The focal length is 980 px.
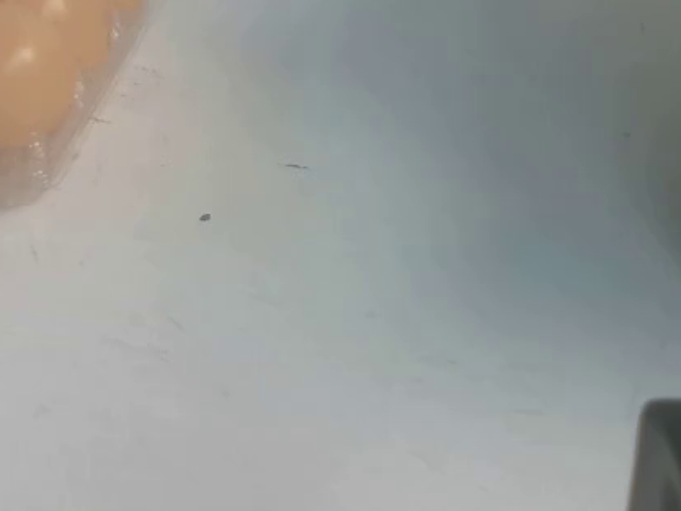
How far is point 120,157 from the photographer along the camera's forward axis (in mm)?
364

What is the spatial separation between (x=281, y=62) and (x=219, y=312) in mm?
157

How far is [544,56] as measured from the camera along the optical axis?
1.458 ft

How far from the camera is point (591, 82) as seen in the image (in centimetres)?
42.9

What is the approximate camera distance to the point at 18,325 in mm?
296

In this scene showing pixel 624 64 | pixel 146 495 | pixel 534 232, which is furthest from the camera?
pixel 624 64

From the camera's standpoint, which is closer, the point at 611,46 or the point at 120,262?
the point at 120,262

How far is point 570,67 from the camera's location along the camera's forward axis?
1.436ft

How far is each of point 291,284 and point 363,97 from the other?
0.120 meters

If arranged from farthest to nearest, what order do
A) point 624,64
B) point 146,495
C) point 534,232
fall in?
point 624,64 > point 534,232 > point 146,495

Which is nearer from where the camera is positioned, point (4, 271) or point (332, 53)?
point (4, 271)

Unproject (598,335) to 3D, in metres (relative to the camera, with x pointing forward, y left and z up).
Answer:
(0.311, -0.081, -0.025)

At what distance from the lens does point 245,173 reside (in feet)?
1.192

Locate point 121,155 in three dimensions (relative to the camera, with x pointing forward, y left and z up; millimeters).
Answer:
(365, 81, 37)

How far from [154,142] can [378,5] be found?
0.507 ft

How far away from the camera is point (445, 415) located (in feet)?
0.927

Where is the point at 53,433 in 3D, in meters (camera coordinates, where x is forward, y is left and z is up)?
(0.267, 0.078, -0.049)

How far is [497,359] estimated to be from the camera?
30.0cm

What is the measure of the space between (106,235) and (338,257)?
7.8cm

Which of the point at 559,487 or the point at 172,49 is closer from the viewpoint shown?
the point at 559,487

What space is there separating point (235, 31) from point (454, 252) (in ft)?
0.557

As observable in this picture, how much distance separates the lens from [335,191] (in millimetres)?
359

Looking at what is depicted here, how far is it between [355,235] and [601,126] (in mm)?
127
